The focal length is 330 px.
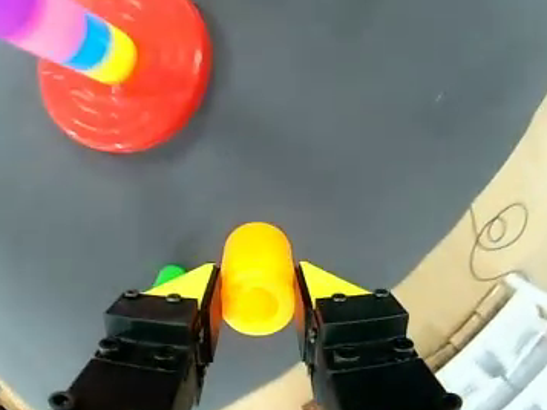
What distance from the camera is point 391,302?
3.51 inches

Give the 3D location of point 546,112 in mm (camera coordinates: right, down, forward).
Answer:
(1217, -343, 1015)

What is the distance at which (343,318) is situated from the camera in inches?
3.30

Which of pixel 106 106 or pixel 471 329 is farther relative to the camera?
pixel 471 329

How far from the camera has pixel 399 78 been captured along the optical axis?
11.06 inches

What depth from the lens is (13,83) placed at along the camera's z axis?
0.852 feet

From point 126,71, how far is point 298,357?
352 millimetres

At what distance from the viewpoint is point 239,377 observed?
1.191 feet

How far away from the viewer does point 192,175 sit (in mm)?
298

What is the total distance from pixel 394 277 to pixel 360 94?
0.200 m

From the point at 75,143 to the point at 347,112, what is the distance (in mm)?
273

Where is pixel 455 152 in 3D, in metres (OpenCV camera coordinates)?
(0.194, -0.049, 0.303)

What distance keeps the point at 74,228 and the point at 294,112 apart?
0.870 ft

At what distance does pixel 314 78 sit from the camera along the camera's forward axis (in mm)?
278

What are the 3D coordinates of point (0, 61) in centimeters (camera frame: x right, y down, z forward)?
(-32.3, -15.0, 25.1)

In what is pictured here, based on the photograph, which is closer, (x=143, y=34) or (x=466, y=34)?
(x=143, y=34)

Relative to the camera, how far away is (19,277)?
325mm

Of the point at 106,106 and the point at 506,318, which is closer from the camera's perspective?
the point at 106,106

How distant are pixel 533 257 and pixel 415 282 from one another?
0.707 meters

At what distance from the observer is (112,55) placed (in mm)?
202

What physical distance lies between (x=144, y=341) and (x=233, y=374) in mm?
331

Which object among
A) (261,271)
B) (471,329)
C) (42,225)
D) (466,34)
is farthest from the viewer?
(471,329)

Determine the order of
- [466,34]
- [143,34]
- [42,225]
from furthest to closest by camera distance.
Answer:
[42,225] > [466,34] > [143,34]
